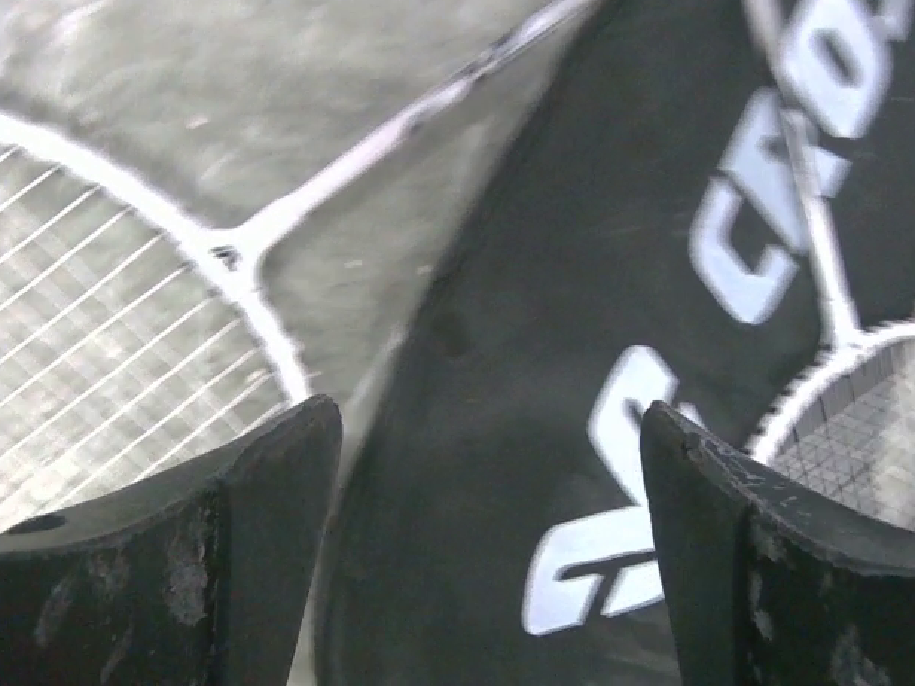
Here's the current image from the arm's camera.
[request] Of the right or left border of the picture, which does the white-framed racket at pixel x=92, y=351 sit nearer to?
[reply] left
[request] In a per-half count of items, which half's total, right or left, does the white-framed racket at pixel x=92, y=351 not add to?
[reply] right
